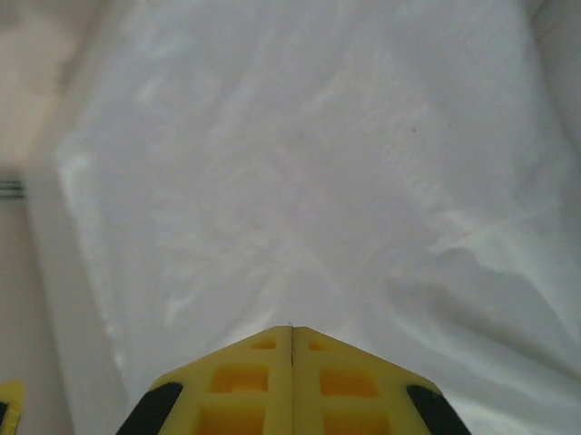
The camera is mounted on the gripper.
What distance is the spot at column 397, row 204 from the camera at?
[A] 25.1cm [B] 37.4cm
[A]

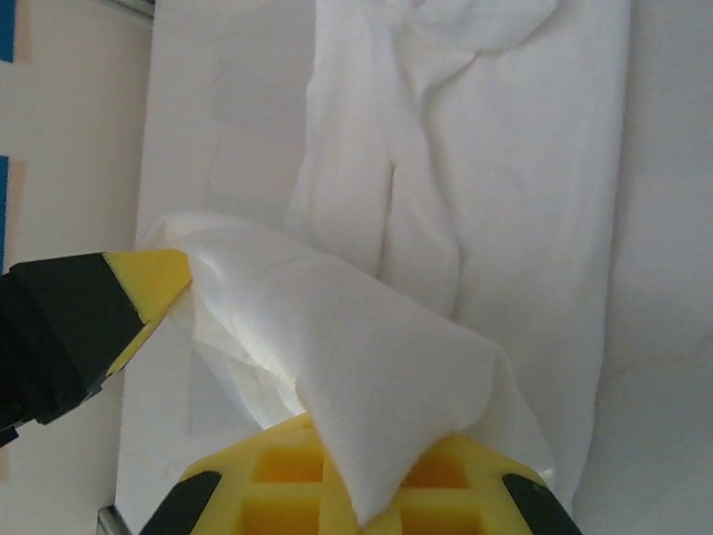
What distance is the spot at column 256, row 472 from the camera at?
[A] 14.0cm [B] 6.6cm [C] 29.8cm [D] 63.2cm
[B]

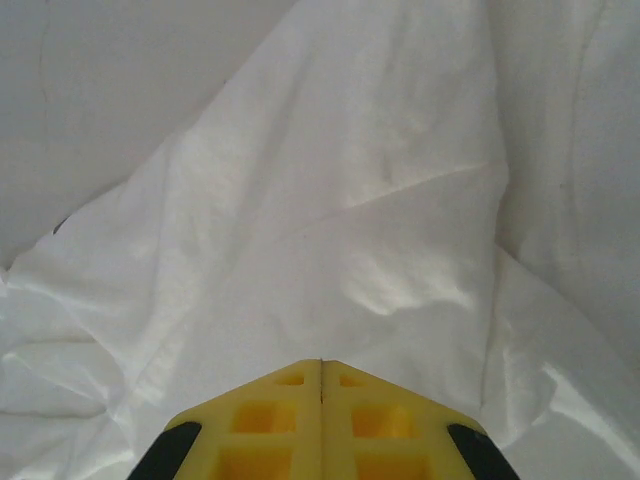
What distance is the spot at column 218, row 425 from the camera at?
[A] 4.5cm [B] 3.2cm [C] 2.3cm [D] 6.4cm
[D]

